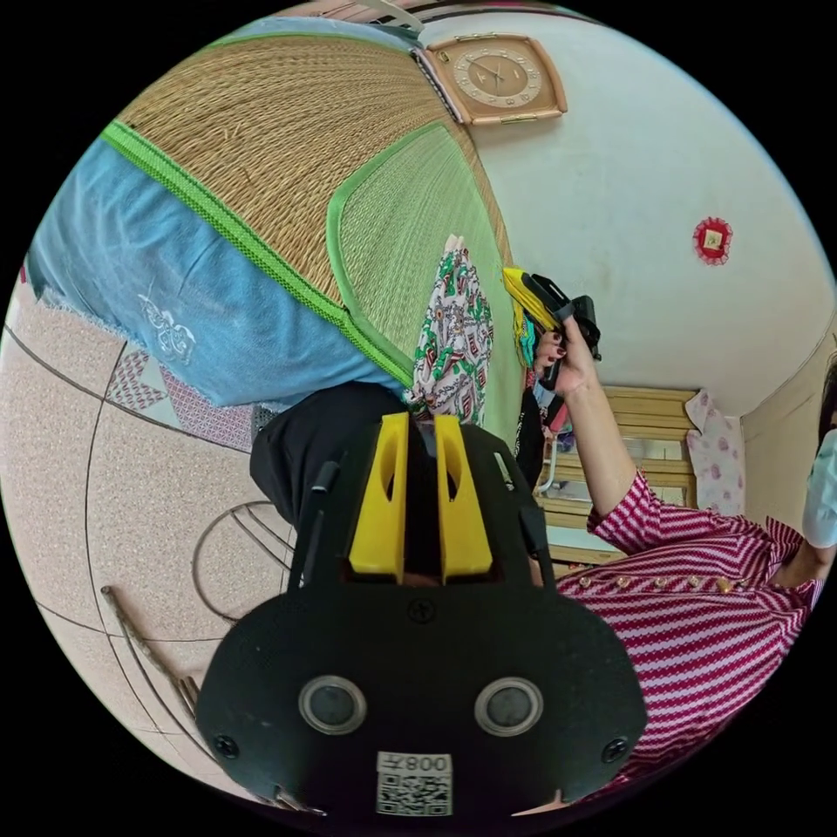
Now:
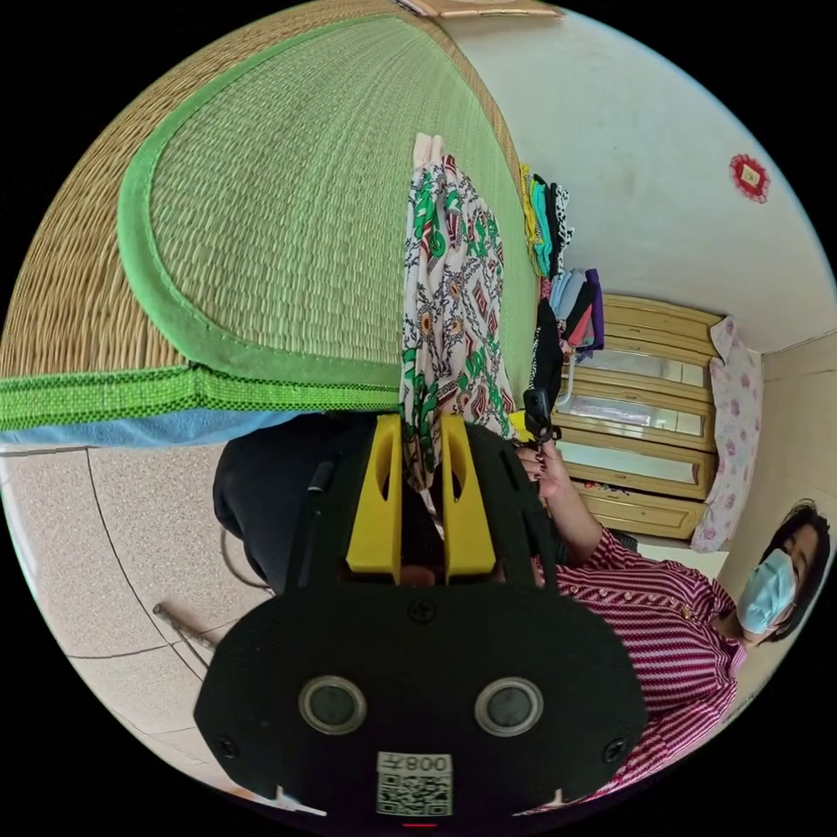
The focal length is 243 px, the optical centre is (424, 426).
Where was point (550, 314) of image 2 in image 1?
[534, 401]
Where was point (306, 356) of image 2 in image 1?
[384, 337]
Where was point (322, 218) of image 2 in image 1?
[397, 279]
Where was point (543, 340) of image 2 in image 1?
[526, 424]
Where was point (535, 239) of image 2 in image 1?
[521, 332]
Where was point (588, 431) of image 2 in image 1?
[572, 514]
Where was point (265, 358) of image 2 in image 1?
[369, 327]
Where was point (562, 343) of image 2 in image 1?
[544, 428]
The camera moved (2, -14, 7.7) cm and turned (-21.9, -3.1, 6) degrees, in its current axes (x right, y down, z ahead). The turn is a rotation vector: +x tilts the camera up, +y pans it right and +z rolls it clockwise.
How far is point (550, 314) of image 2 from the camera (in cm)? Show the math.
In image 1: (534, 401)
Lens distortion: too large to triangulate
Depth by eye ≈ 125.4 cm
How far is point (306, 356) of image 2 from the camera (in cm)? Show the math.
In image 1: (384, 337)
Lens distortion: too large to triangulate
Depth by eye ≈ 12.4 cm
